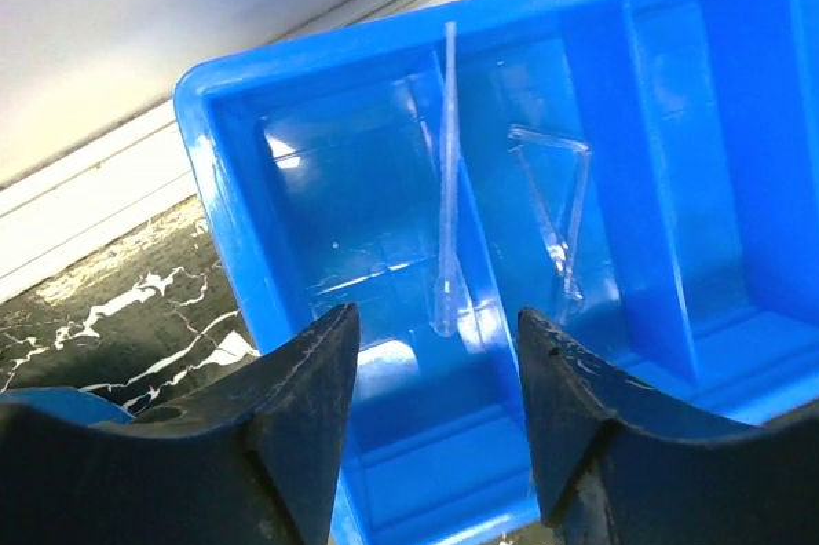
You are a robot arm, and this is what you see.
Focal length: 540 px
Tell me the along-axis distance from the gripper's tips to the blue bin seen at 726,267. 0.11 m
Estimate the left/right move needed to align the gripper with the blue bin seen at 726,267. right 0.17 m
